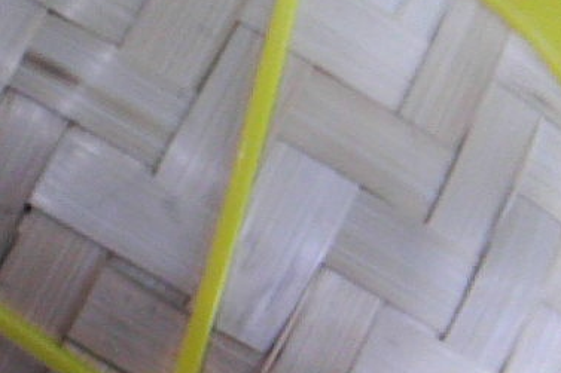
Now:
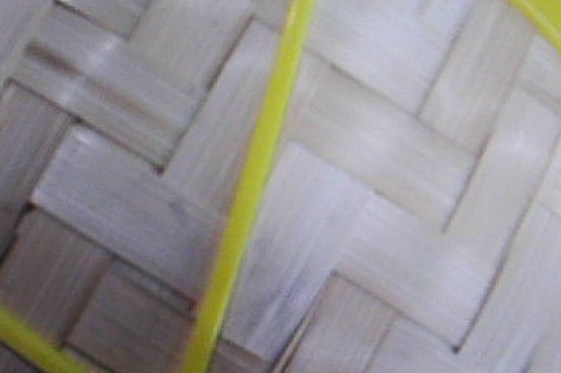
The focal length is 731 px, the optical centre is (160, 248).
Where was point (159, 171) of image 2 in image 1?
moved
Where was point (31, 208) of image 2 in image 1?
moved
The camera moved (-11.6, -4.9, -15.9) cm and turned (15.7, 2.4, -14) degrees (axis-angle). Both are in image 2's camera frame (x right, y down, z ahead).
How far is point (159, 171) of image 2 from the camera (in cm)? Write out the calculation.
In image 1: it moved, so can't triangulate
Estimated depth ~ 13.5 cm
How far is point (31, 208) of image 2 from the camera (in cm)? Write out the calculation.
In image 1: it moved, so can't triangulate
Estimated depth ~ 13.4 cm
